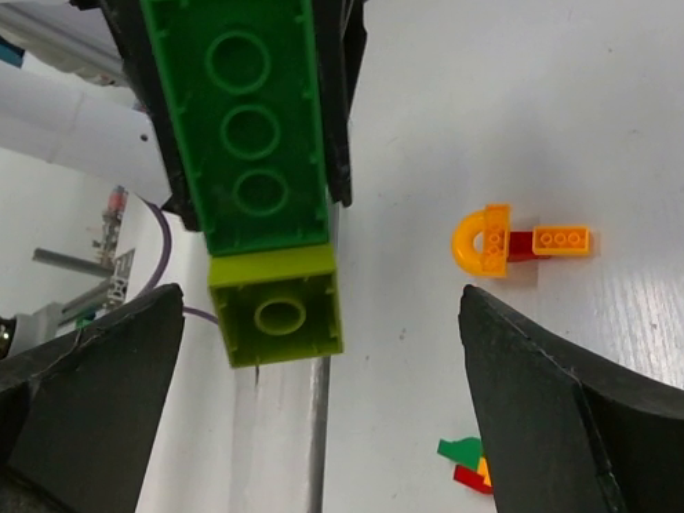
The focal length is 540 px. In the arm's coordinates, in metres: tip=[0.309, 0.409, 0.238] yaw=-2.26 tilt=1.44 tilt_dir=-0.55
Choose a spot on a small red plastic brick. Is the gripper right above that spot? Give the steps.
Small red plastic brick: at (464, 476)
Spot straight below the gripper: (319, 296)
Error right in the image ≈ -0.107 m (measured parallel to the ground, though from here the point appears right of the landing spot)
Error up in the image ≈ -0.029 m
Image right, in the arm's axes = (cos(yaw), sin(yaw)) = (cos(-2.26), sin(-2.26)) = (-0.636, -0.772)
Image up, in the arm's axes = (-sin(yaw), cos(yaw)) = (0.772, -0.636)
Move = error right × image right + error up × image up = -0.107 × (-0.636, -0.772) + (-0.029) × (0.772, -0.636) = (0.046, 0.101) m
Target = tip + move = (0.309, 0.409) + (0.046, 0.101) = (0.355, 0.510) m
Length of the move = √(0.046² + 0.101²) = 0.111 m
Lined up (within 0.02 m)? 0.111 ≥ 0.02, so no
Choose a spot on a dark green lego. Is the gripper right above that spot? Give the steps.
Dark green lego: at (232, 37)
Spot straight below the gripper: (319, 296)
Error right in the image ≈ 0.034 m (measured parallel to the ground, though from here the point appears left of the landing spot)
Error up in the image ≈ 0.031 m
Image right, in the arm's axes = (cos(yaw), sin(yaw)) = (cos(-2.26), sin(-2.26)) = (-0.636, -0.772)
Image up, in the arm's axes = (-sin(yaw), cos(yaw)) = (0.772, -0.636)
Move = error right × image right + error up × image up = 0.034 × (-0.636, -0.772) + 0.031 × (0.772, -0.636) = (0.002, -0.046) m
Target = tip + move = (0.309, 0.409) + (0.002, -0.046) = (0.311, 0.363) m
Length of the move = √(0.002² + (-0.046)²) = 0.046 m
Lined up (within 0.02 m)? 0.046 ≥ 0.02, so no
